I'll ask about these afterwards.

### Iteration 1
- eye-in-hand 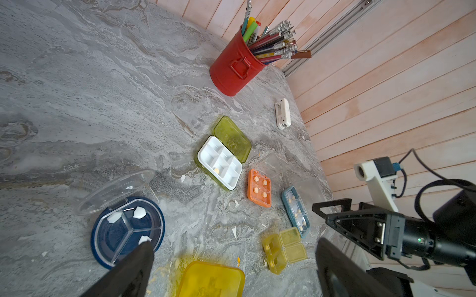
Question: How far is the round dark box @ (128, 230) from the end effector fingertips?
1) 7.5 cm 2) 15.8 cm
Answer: 2


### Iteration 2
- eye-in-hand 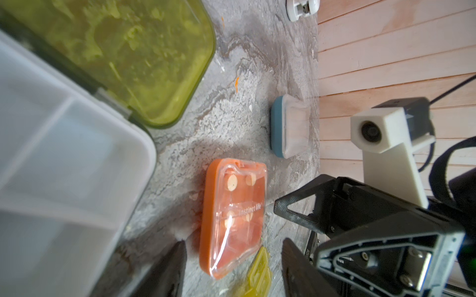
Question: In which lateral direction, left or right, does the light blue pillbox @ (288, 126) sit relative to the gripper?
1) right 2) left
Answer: 1

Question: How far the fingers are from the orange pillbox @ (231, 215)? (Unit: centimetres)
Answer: 1.6 cm.


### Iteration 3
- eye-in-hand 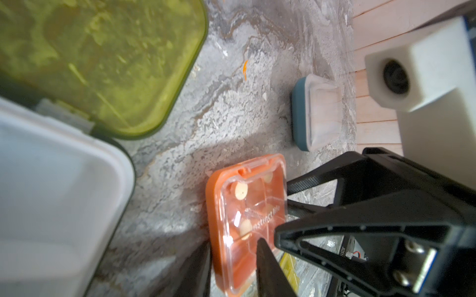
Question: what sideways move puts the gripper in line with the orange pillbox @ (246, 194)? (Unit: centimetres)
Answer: Right: 0.8 cm.

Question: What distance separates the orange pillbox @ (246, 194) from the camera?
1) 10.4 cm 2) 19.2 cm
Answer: 1


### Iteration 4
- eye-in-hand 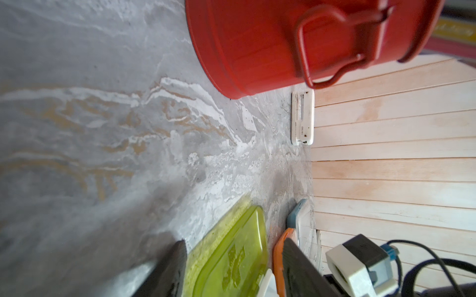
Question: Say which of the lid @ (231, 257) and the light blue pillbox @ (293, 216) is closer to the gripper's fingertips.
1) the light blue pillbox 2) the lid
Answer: 2

